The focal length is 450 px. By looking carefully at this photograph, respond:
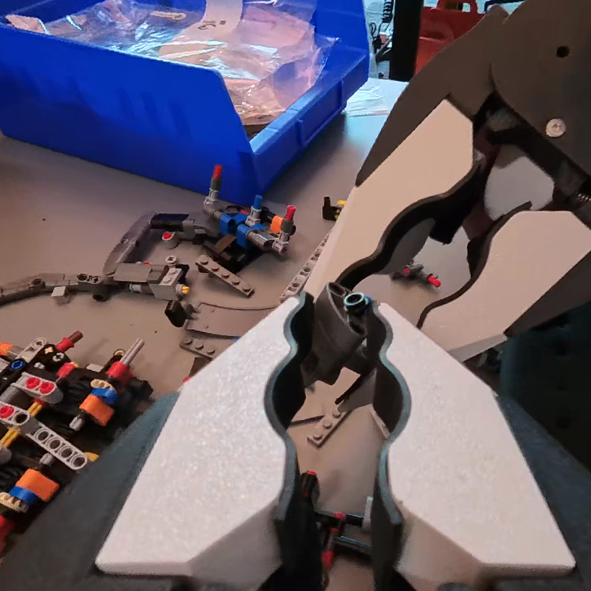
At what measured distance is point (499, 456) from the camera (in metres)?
0.07

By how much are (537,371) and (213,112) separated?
25.2cm

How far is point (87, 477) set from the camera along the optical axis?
0.250 ft

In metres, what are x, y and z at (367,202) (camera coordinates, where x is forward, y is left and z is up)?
(0.162, -0.026, 0.031)

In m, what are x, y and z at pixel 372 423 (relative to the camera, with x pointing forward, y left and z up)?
(0.230, -0.042, -0.069)

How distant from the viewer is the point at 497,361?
24.7 centimetres

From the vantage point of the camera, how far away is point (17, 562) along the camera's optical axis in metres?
0.06

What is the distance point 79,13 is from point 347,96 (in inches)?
10.21

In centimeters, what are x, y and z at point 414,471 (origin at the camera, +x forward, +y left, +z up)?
(7.2, -2.0, -3.0)

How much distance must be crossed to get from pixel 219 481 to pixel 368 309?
67mm

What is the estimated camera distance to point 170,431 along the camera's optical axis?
0.09m

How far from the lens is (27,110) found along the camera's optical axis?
420 mm

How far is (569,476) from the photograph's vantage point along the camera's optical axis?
0.07 metres

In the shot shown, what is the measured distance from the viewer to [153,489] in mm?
73

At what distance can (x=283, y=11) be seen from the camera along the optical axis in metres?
0.44
